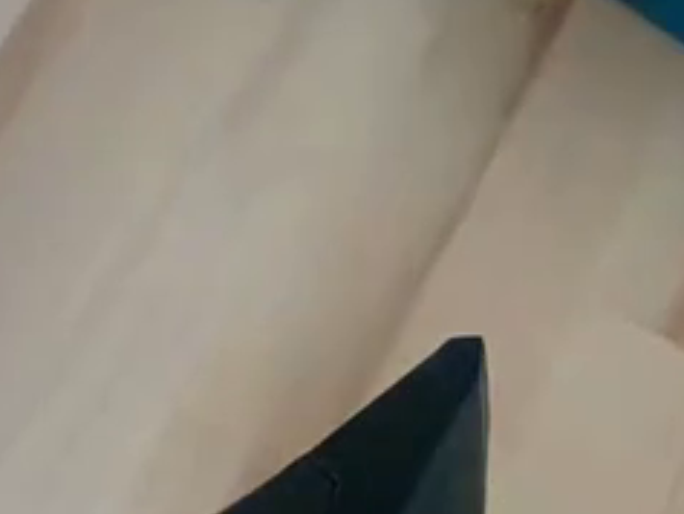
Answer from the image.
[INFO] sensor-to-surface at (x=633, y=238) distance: 27.8 cm
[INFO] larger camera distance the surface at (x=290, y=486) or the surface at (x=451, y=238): the surface at (x=451, y=238)
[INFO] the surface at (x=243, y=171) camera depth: 28.5 cm
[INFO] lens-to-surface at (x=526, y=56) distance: 28.5 cm
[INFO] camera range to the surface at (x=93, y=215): 28.5 cm
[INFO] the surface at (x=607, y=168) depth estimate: 28.1 cm
